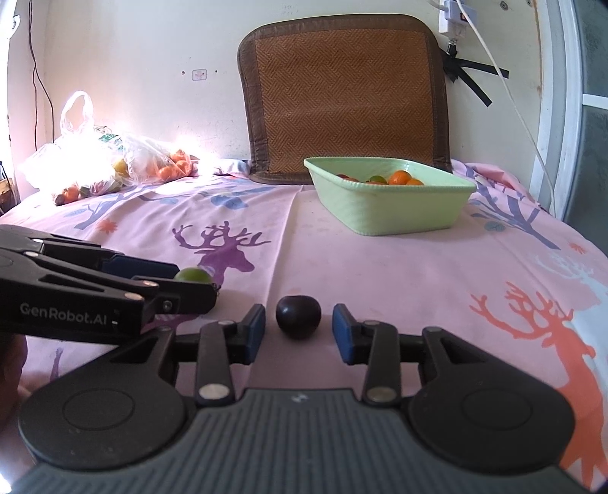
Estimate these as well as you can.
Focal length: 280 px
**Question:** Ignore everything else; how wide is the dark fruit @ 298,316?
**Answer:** 23 millimetres

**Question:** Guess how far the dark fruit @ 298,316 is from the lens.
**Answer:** 138 millimetres

